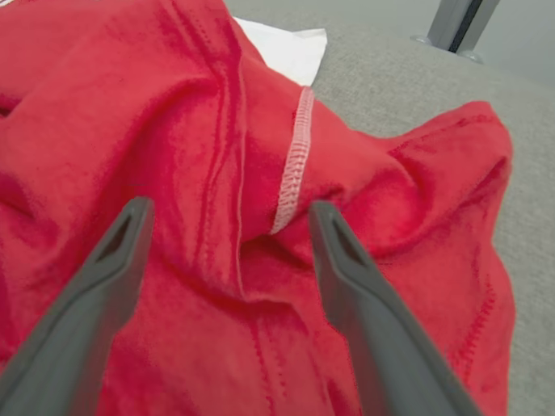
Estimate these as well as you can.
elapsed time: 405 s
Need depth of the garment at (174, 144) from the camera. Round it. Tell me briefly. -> Approximately 5 inches.
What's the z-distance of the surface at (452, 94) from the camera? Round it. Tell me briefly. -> The camera is 10 inches from the surface at (452, 94).
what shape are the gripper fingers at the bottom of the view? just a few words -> long and tapered
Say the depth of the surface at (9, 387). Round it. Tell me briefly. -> It's 2 inches away.
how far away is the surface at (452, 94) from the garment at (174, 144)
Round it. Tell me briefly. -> I get 8 inches.
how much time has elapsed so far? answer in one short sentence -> 405 seconds have elapsed.
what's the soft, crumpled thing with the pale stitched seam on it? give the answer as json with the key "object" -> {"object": "red fabric item"}
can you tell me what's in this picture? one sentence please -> a crumpled red piece of fabric with visible seams lies on a grey surface, with two dark gripper fingers reaching in from the bottom and something white peeking out behind it.
